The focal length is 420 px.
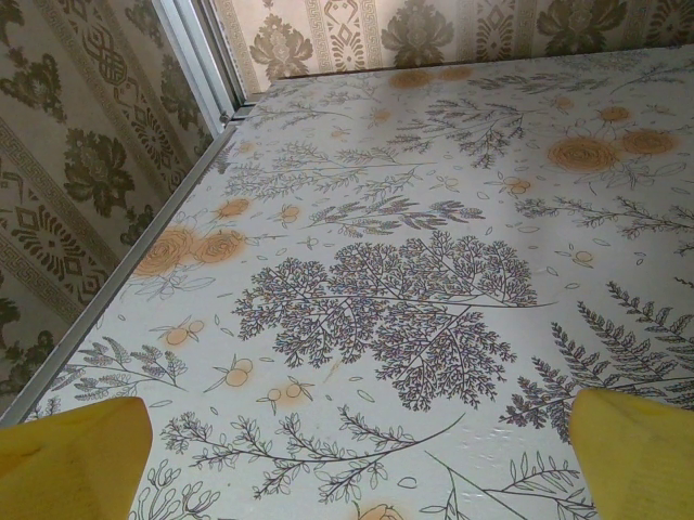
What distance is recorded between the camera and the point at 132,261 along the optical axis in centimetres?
28.9

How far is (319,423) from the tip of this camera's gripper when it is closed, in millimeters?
92

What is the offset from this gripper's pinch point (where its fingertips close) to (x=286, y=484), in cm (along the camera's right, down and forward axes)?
(-2.7, 5.3, 6.9)

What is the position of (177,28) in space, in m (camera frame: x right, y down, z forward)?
(-0.167, -0.224, 0.403)

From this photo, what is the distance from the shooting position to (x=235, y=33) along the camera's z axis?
0.43 metres

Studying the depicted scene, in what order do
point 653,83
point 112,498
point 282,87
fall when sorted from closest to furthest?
point 112,498 < point 653,83 < point 282,87

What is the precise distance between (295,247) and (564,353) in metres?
0.15

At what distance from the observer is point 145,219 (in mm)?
387

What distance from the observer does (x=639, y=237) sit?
216 millimetres

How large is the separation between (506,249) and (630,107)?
0.17 metres

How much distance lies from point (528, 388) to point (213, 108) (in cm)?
42.6

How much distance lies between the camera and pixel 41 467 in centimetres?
6.5

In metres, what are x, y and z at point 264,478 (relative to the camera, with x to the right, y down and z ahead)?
(-0.034, 0.086, 0.166)

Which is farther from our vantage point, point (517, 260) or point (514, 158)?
point (514, 158)

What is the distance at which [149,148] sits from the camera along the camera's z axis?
38.9cm

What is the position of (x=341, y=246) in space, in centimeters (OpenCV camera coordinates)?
(-0.6, -0.8, 25.1)

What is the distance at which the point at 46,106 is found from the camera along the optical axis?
294 millimetres

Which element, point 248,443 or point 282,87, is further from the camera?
point 282,87

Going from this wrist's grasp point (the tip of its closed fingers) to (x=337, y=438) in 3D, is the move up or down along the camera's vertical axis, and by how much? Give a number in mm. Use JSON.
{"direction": "down", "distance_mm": 38}

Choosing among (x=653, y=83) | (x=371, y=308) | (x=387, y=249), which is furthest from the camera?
(x=653, y=83)

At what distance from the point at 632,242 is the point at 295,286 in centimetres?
17.8

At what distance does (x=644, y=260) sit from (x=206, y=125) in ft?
1.41

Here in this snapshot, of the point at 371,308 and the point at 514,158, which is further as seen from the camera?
the point at 514,158

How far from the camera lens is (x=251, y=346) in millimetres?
212

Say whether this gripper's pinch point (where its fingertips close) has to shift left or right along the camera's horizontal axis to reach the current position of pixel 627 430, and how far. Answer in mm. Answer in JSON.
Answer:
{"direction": "right", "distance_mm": 48}

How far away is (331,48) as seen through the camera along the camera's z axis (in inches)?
16.76

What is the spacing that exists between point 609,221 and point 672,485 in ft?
0.64
